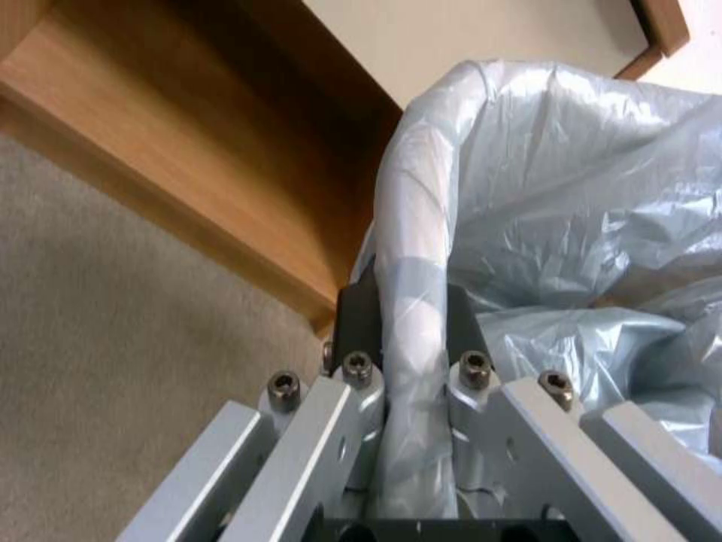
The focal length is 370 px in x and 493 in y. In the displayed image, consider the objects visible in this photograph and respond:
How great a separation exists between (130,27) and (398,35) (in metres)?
0.324

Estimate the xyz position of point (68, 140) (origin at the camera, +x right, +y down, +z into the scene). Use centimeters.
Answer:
(-27.2, -9.0, 33.6)

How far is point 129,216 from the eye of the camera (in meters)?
0.391

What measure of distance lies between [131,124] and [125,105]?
17 mm

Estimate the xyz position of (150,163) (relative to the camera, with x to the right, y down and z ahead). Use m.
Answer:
(-0.209, -0.079, 0.358)

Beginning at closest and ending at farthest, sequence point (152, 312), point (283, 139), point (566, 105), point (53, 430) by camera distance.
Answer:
point (566, 105) → point (53, 430) → point (152, 312) → point (283, 139)

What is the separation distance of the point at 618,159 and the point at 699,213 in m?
0.037

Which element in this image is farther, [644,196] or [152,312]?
[152,312]

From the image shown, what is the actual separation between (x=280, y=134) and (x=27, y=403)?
344 mm

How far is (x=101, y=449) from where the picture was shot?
1.016 feet

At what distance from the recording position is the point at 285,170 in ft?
1.593

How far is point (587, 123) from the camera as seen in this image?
0.107 m

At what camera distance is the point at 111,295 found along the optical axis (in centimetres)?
35.7

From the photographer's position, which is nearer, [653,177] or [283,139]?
[653,177]

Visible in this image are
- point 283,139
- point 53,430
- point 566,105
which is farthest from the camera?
point 283,139

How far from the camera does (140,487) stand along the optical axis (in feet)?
1.051

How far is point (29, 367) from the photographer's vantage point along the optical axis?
0.971ft

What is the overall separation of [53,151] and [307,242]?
26.3 cm

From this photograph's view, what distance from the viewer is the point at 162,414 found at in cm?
35.2

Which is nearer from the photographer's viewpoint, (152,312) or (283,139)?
(152,312)

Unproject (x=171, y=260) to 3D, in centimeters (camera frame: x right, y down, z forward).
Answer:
(-21.2, -0.9, 40.6)

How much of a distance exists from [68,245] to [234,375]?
187 mm

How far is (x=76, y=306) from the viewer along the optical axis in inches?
13.13
